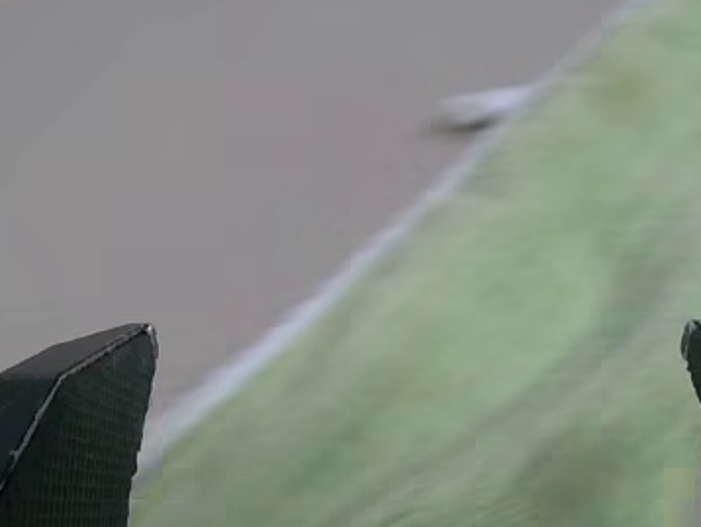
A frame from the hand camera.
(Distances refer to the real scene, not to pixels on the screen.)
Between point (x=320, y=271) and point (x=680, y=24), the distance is 16.8 cm.
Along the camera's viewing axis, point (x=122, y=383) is 9.4 cm out.
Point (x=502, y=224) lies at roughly 22.0 cm from the camera.
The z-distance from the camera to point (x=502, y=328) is 18.8 cm.
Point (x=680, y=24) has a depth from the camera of 28.2 cm.
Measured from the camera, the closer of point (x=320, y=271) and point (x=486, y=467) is point (x=486, y=467).
